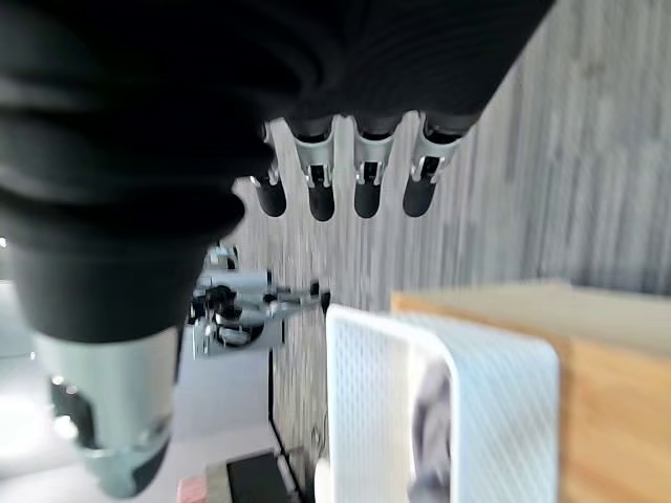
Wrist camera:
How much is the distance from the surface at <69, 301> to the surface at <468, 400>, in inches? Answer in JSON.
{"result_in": 9.6}
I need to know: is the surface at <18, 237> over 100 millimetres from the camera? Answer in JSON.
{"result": false}
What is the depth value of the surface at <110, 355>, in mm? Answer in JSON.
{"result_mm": 67}
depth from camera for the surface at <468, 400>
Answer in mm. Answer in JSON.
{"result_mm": 232}
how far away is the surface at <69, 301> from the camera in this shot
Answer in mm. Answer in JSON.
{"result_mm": 60}
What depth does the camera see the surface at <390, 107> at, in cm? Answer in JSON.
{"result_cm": 7.9}
